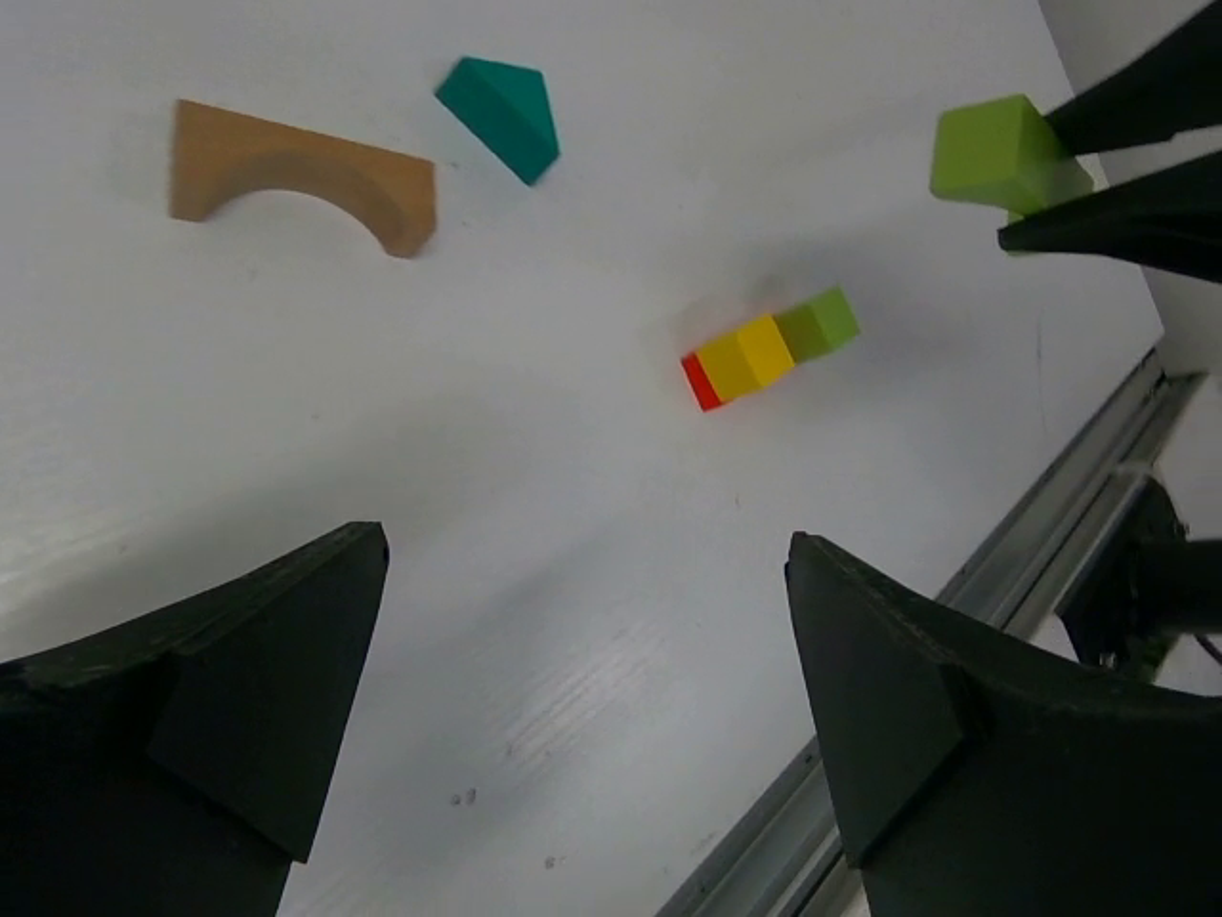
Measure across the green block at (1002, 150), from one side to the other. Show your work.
Actual size ≈ 3.3 cm
Opposite edges: (991, 102), (1017, 212)
Size in pixels = √((1017 − 991)² + (212 − 102)²) = 113 px
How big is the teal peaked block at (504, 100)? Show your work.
Actual size ≈ 4.6 cm
Opposite edges: (461, 59), (559, 153)
Size in pixels = √((559 − 461)² + (153 − 59)²) = 136 px
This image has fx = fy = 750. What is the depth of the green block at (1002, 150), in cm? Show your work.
Depth = focal length × actual size / size in pixels = 750 × 3.3 / 113 = 21.9 cm
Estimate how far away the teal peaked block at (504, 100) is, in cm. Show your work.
Depth = focal length × actual size / size in pixels = 750 × 4.6 / 136 = 25.4 cm
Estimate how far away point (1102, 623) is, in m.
0.479
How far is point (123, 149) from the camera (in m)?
0.216
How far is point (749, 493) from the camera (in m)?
0.335
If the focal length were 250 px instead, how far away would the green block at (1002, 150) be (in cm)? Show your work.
Depth = focal length × actual size / size in pixels = 250 × 3.3 / 113 = 7.3 cm
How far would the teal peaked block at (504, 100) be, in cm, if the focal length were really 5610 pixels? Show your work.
Depth = focal length × actual size / size in pixels = 5610 × 4.6 / 136 = 189.7 cm
